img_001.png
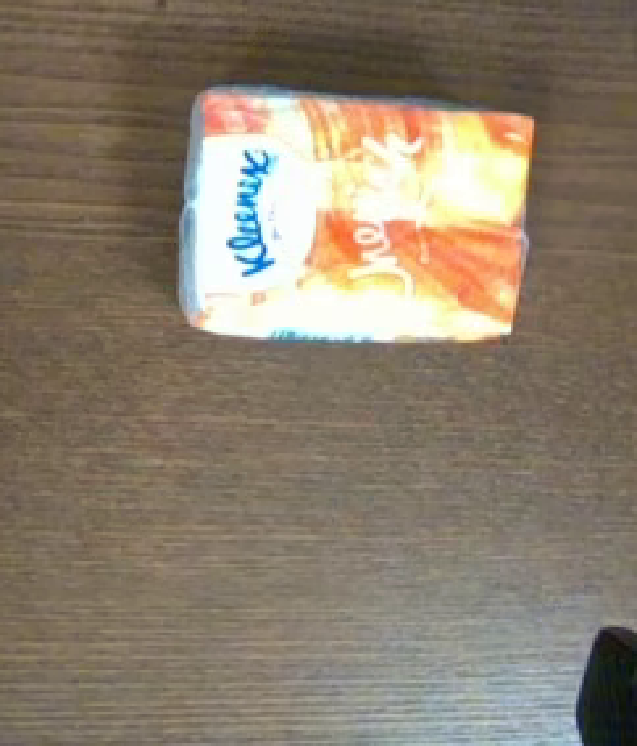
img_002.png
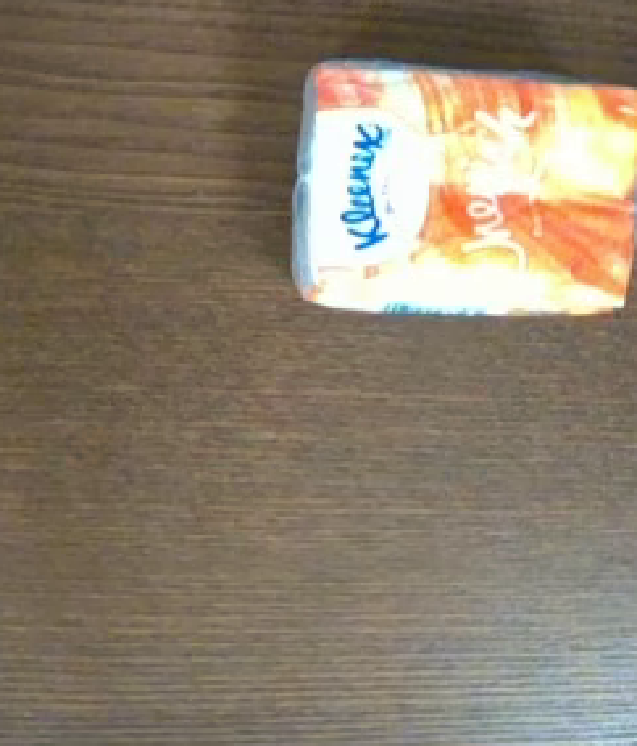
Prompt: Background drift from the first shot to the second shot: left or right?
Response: Right

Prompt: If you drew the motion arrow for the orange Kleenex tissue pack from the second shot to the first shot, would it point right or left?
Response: Left

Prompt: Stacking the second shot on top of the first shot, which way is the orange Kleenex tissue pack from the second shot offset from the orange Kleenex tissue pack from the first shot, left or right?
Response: Right

